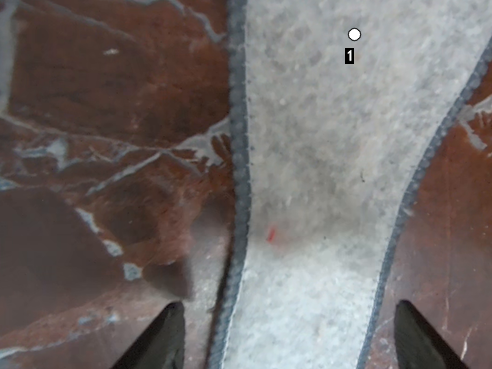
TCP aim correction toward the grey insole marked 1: 0.017 meters right, 0.074 meters up
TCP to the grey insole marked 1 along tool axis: 0.028 meters
